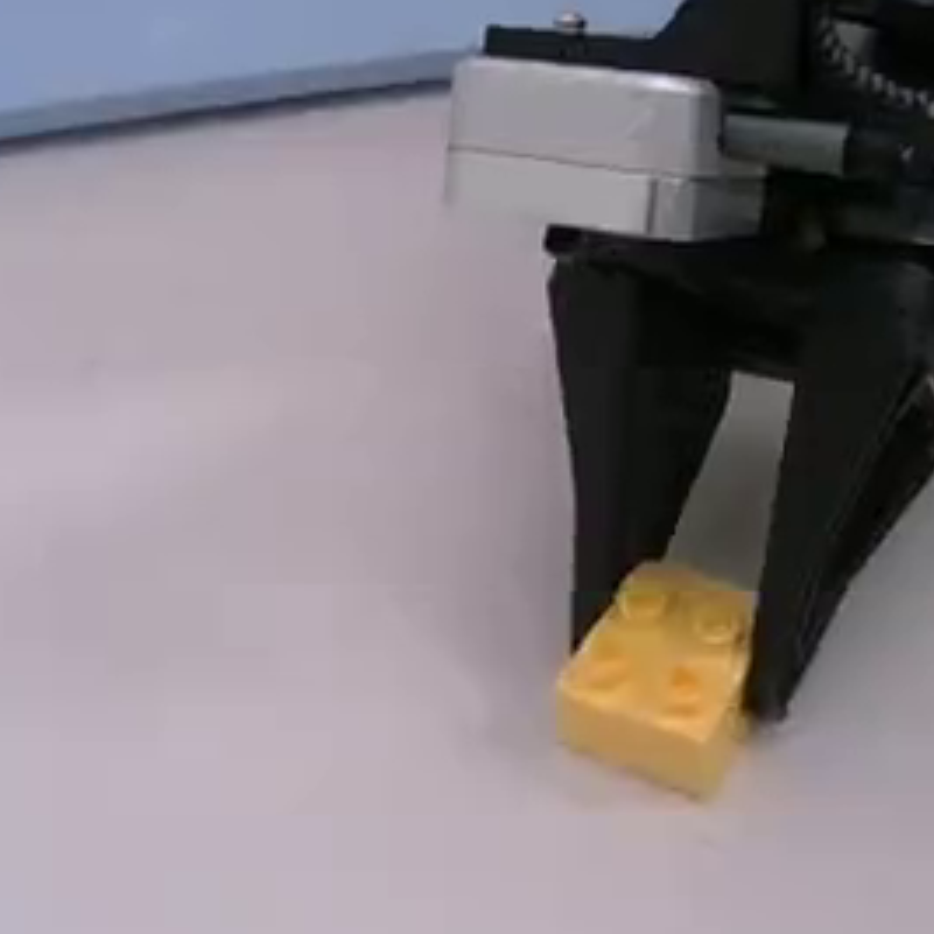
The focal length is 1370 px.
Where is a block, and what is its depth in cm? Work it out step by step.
Position in the image: (662, 680)
Edges: (625, 773), (706, 575)
Size in pixels = √((706 - 625)² + (773 - 575)²) = 214 px
Real size ≈ 4.2 cm
Depth = focal length × real size / size in pixels = 1370 × 4.2 / 214 = 26.9 cm
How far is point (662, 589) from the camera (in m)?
0.273
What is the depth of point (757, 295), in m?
0.254
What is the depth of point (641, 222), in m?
0.205
